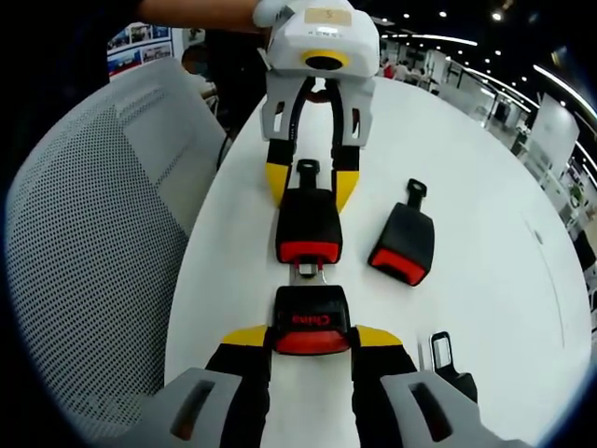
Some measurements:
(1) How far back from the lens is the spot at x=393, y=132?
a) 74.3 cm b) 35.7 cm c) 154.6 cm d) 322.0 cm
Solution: b)
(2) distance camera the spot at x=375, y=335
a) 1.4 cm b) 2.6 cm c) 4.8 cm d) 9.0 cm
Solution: d)
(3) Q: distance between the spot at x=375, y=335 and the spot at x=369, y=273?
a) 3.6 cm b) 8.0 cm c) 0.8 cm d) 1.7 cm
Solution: b)
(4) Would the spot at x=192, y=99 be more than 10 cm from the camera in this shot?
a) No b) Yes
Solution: b)
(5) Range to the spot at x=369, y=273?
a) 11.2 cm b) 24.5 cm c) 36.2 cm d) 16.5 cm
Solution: d)
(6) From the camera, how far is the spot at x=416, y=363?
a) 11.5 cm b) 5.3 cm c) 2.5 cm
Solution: a)
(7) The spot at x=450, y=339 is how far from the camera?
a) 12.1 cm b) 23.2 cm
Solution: a)
